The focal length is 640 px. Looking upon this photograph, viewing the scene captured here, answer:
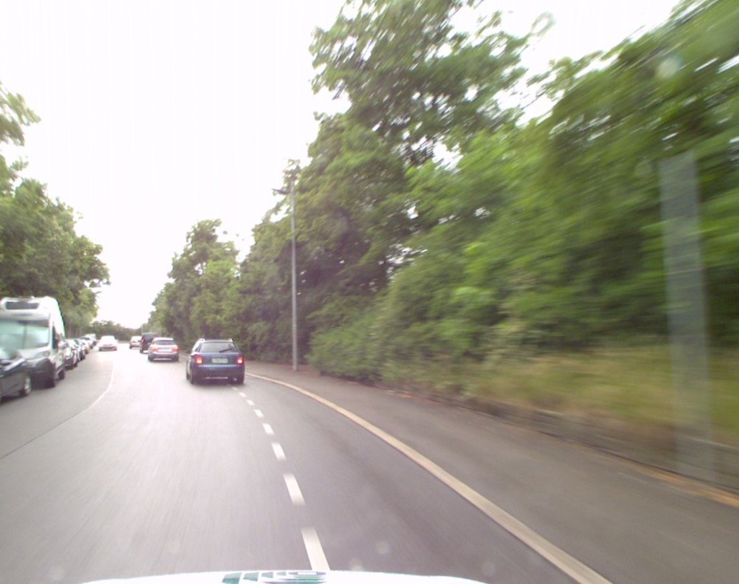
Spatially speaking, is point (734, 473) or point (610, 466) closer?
point (734, 473)

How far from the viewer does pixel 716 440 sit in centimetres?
636

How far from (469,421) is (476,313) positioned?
113 inches

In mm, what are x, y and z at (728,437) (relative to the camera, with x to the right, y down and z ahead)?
(3181, 1325, 6337)

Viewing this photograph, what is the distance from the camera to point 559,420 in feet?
29.6

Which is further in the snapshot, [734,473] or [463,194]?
[463,194]

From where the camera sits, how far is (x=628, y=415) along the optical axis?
7455mm

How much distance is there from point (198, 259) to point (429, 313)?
133 feet

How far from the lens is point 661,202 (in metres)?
10.8

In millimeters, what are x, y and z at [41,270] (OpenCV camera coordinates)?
(-16414, -1098, 29636)

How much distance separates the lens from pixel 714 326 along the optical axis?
380 inches

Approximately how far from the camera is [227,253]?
182 feet

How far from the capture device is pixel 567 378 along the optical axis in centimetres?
854

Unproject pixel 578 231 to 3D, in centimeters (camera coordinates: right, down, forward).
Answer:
(330, -95, 1126)

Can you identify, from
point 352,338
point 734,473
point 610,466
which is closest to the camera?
point 734,473

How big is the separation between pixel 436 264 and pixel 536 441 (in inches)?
263

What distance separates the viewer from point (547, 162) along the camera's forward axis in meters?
10.0

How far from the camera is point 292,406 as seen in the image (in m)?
13.1

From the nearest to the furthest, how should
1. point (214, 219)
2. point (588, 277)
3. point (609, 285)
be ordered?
point (609, 285)
point (588, 277)
point (214, 219)

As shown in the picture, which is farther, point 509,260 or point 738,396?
point 509,260

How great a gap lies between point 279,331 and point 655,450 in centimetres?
2883

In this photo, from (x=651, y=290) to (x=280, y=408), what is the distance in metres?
6.88

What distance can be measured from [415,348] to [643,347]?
653cm
